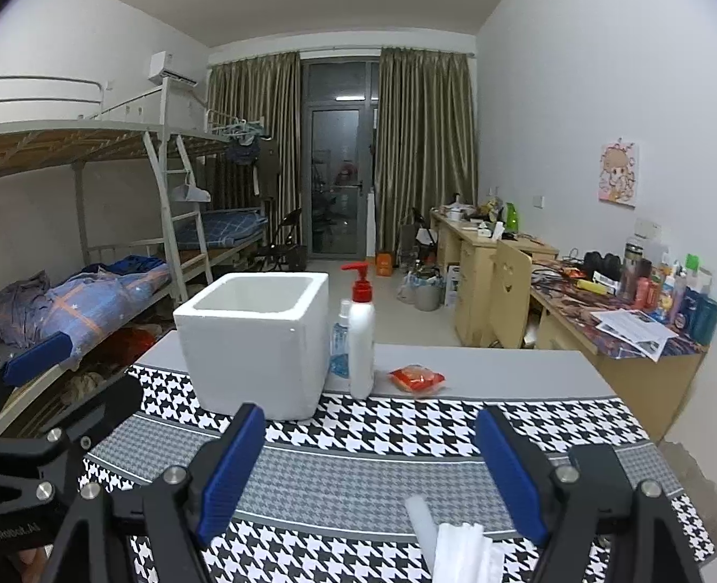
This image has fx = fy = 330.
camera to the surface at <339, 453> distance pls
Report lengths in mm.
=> 368 mm.
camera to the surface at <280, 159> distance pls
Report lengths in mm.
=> 3655 mm.
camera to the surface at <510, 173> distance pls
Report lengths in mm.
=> 2541 mm.
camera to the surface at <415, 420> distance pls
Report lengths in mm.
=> 424 mm.
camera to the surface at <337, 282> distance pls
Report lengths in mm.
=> 3345 mm.
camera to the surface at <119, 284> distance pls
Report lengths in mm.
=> 1305 mm.
